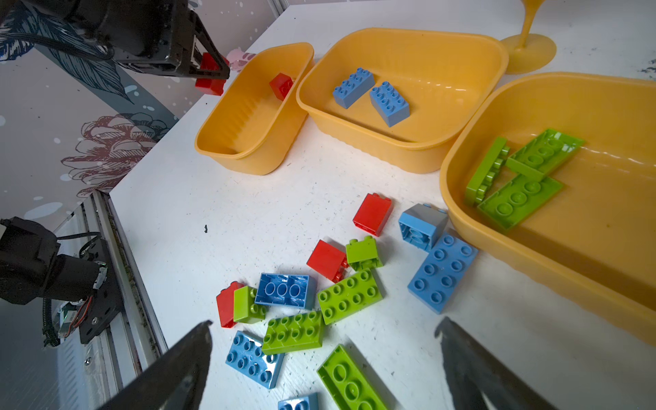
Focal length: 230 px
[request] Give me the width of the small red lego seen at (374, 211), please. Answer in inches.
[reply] 1.3
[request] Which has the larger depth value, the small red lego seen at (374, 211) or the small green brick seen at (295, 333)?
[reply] small red lego
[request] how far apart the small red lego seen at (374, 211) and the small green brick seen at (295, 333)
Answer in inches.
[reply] 5.8
